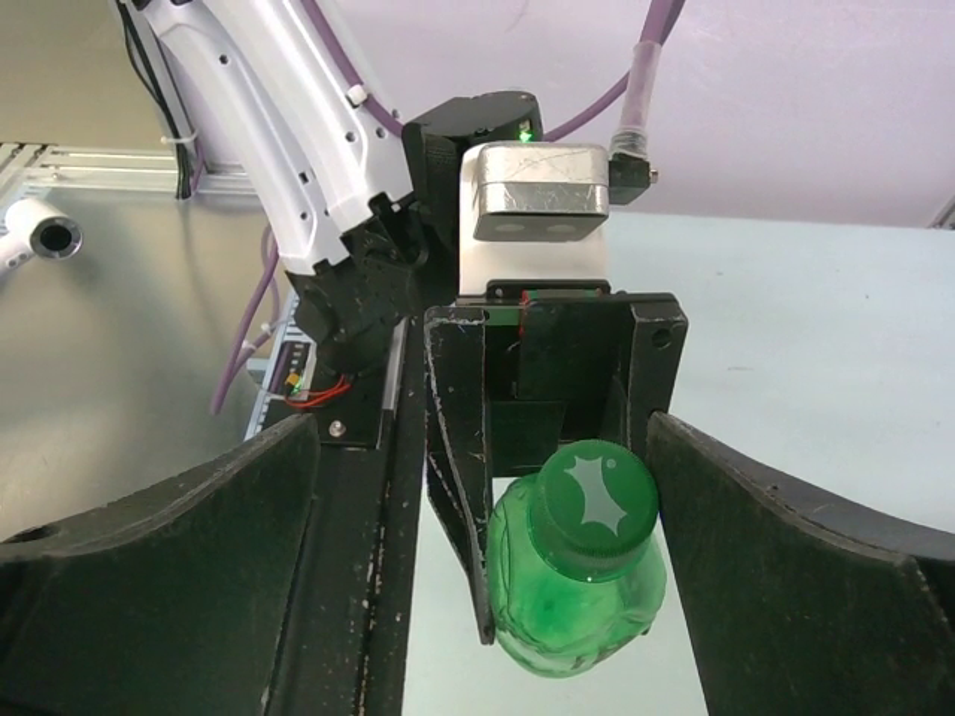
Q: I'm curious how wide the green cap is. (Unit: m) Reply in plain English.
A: Probably around 0.030 m.
